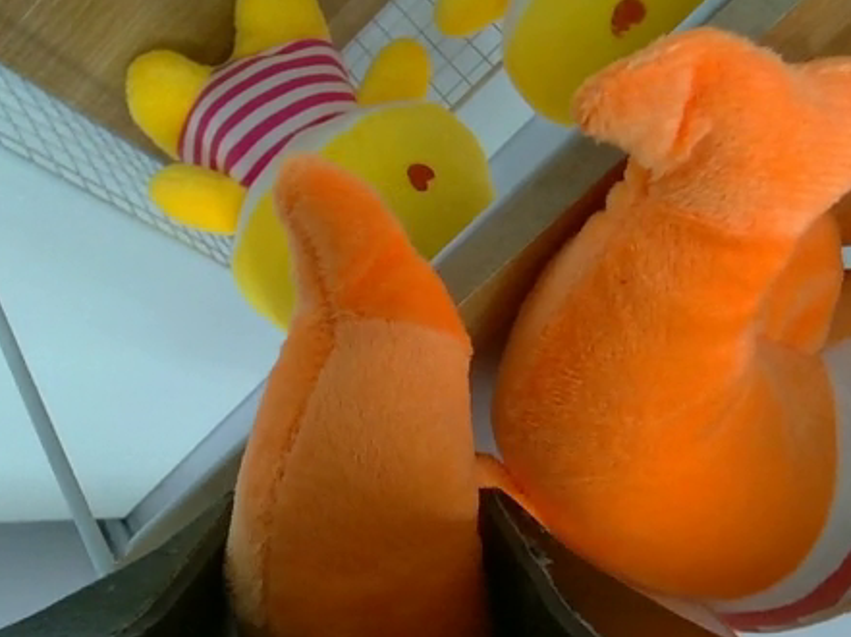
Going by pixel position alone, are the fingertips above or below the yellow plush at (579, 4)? In the image, the fingertips are below the yellow plush at (579, 4).
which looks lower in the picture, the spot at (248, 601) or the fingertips The spot at (248, 601) is lower in the picture.
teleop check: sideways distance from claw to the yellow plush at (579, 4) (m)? 0.071 metres to the right, more or less.
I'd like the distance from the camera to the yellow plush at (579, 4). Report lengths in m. Estimated at 0.251 metres.
